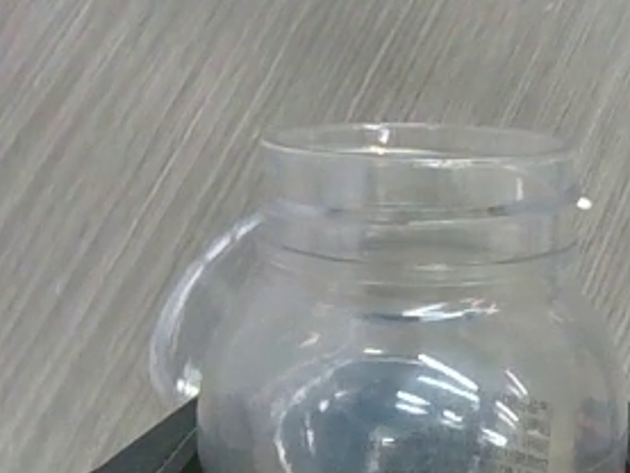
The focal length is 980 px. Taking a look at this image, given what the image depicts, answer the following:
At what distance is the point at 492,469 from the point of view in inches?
3.73

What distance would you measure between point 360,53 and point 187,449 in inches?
10.77

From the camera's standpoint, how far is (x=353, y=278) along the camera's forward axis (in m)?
0.097

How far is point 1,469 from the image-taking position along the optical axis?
0.330 metres

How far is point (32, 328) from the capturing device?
1.145ft

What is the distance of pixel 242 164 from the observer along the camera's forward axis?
0.361 m

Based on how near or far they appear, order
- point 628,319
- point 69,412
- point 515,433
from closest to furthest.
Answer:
point 515,433 < point 628,319 < point 69,412

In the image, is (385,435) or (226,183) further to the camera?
(226,183)

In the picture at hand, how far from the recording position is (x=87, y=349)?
1.123 feet

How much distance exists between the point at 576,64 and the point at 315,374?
283 mm

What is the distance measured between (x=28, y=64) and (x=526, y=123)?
0.192 meters

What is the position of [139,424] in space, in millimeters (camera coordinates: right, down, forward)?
(-57, 62, 328)

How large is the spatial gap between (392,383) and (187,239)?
0.859 feet

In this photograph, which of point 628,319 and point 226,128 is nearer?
point 628,319

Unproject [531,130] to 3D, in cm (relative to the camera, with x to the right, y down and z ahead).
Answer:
(7.7, -3.8, 34.6)

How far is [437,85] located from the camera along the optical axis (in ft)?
1.183

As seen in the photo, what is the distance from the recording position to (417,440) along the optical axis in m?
0.095
